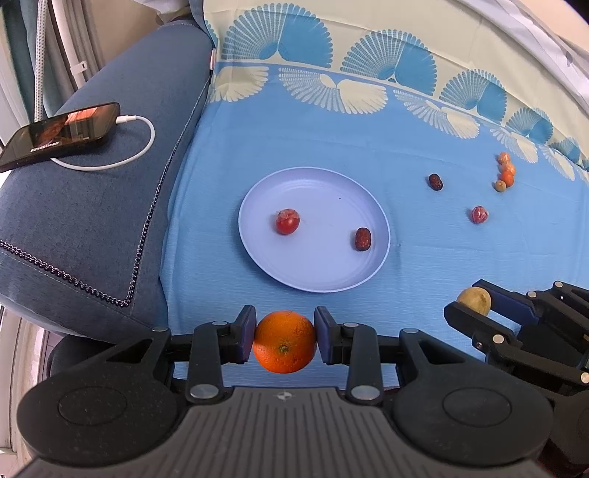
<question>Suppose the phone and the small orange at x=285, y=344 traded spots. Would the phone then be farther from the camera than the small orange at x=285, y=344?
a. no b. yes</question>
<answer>a.</answer>
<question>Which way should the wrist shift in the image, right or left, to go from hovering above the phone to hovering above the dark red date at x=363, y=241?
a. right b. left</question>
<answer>a.</answer>
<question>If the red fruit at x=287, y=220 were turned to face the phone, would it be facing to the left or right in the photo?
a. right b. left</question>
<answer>b.</answer>
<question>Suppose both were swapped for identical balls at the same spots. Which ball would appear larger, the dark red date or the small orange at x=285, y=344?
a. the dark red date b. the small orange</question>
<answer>b.</answer>
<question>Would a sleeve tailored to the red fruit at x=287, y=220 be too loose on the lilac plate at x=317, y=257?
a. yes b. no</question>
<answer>b.</answer>
